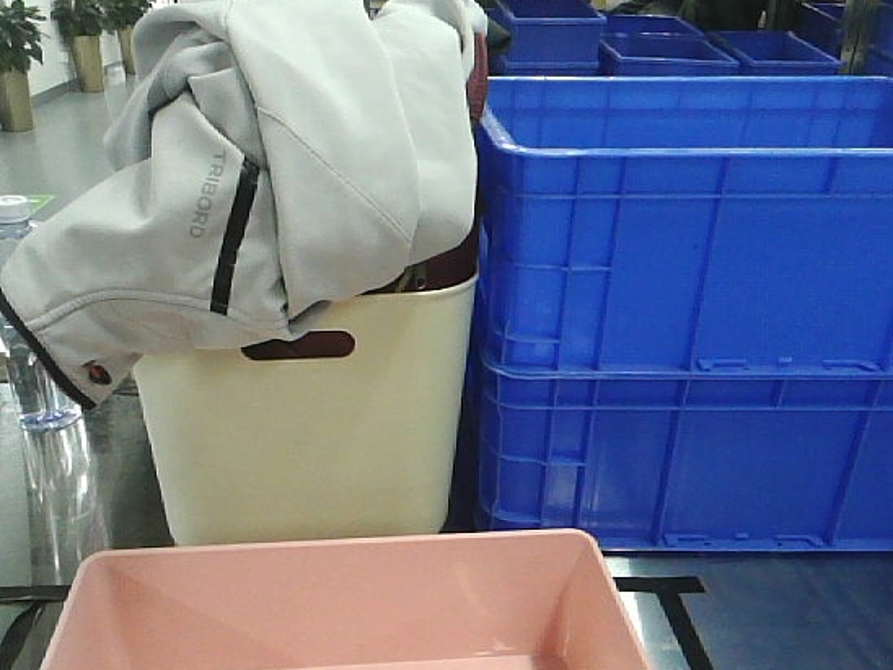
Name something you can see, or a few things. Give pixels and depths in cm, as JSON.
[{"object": "pink plastic bin", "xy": [538, 626], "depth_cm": 54.5}, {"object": "cream plastic basket", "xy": [369, 440], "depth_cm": 58.6}, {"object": "clear water bottle", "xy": [10, 224], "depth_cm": 74.2}, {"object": "grey jacket", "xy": [281, 152], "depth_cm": 41.1}]
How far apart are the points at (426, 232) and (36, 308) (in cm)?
22.0
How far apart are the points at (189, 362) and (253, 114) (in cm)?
19.1
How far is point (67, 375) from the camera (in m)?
0.453
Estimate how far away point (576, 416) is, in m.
0.595
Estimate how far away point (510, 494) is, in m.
0.633
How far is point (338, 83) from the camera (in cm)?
45.1
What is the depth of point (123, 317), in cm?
44.5
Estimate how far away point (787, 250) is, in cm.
54.4
